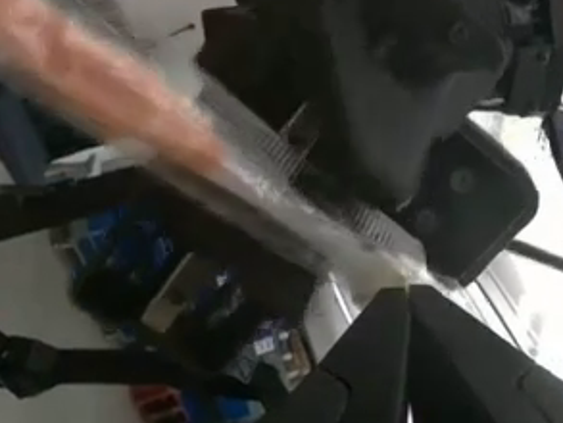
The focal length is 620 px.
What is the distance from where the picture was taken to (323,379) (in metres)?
0.070

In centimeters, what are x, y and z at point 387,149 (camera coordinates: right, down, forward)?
(2.7, -1.6, 15.6)

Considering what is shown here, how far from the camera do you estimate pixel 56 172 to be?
10.803 ft

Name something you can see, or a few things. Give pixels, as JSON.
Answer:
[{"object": "toothbrush", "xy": [81, 35]}]

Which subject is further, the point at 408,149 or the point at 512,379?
the point at 408,149

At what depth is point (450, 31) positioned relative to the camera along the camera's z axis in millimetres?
147

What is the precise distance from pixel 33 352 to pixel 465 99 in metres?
0.823

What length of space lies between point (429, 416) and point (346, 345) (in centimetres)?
1.7

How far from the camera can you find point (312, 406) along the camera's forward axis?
0.064 m

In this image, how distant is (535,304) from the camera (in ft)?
11.013

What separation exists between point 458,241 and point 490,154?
3.1 centimetres

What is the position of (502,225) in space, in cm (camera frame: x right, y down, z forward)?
(7.4, 0.5, 20.0)

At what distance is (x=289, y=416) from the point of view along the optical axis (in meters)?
0.062

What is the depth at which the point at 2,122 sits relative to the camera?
112.04 inches

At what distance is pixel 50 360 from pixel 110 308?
2.342ft

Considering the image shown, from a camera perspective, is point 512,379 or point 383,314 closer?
point 512,379

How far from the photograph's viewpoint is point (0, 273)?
3.672 metres
